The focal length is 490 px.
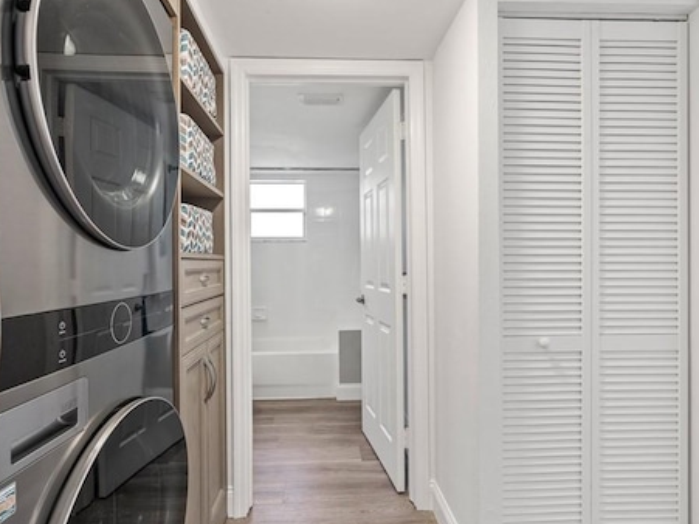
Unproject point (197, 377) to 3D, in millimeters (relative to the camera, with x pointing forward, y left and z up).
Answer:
(1740, 547, -415)

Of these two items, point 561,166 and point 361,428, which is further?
point 361,428

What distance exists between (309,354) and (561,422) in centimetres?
275

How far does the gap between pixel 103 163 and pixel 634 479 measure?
78.9 inches

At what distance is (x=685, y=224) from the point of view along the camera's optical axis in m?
1.82

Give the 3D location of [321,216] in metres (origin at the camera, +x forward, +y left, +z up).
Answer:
(4.76, 0.28, 0.44)

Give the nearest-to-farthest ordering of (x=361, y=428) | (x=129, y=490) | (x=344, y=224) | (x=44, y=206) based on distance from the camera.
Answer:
(x=44, y=206) < (x=129, y=490) < (x=361, y=428) < (x=344, y=224)

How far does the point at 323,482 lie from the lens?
2.61 m

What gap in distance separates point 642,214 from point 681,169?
0.69ft

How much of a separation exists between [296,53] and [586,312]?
166 cm

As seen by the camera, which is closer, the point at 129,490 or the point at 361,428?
the point at 129,490

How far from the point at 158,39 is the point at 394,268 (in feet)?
5.20

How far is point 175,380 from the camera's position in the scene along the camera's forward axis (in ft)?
4.81

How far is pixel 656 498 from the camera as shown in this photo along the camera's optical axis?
5.92ft

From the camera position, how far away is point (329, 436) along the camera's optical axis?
3.33 metres

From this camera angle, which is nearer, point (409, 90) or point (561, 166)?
point (561, 166)

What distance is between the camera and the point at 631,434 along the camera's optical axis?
5.95ft

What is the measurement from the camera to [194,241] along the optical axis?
179 centimetres

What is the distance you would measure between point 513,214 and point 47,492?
62.2 inches

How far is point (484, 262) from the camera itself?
1.69 metres

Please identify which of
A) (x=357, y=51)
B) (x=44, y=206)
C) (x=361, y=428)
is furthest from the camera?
(x=361, y=428)

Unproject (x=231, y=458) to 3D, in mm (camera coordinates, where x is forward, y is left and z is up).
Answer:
(2277, 556, -922)

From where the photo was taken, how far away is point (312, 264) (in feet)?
15.6
